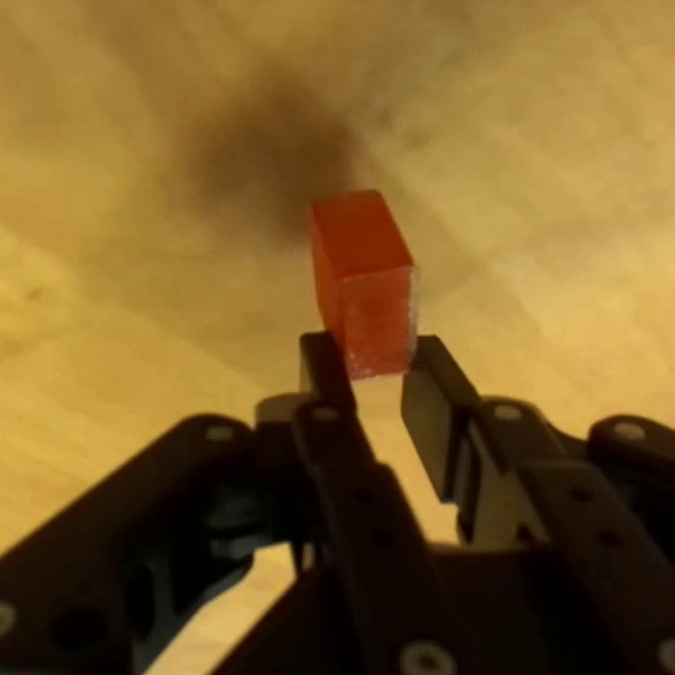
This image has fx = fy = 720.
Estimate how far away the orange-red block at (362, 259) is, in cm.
15.9
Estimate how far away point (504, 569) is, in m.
0.092
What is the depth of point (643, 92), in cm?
16.5
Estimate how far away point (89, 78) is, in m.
0.152
